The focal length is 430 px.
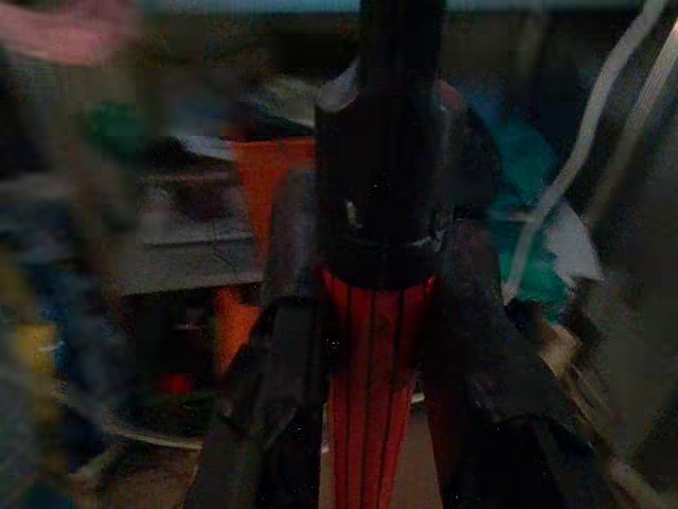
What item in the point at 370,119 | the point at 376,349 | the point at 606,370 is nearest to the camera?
the point at 370,119

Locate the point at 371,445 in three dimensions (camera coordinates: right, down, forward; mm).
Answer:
(6, 46, 103)

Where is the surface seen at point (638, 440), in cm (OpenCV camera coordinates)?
(48.2, 31.1, 70.9)

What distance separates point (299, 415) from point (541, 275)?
1.932 feet

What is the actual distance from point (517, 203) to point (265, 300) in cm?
65.8

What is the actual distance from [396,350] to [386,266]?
2.1 cm

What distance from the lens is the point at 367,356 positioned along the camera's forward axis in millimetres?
80

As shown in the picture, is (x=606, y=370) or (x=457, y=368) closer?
(x=457, y=368)

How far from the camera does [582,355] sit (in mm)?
820

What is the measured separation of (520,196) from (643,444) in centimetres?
45.1

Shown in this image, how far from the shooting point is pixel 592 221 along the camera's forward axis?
0.693 metres

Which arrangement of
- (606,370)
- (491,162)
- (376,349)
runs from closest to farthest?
1. (376,349)
2. (491,162)
3. (606,370)

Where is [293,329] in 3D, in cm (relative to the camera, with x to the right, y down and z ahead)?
(-0.8, 1.2, 6.7)

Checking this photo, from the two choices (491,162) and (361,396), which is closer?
(361,396)

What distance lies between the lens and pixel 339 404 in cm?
9.6

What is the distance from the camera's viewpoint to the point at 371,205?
6.2 cm

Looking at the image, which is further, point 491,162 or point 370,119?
point 491,162

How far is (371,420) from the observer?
96mm

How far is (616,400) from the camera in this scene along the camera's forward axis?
0.745 meters

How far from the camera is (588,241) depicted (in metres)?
0.674

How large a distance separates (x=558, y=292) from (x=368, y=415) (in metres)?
0.557

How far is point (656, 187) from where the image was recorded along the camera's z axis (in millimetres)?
628

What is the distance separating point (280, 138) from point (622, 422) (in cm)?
73.1
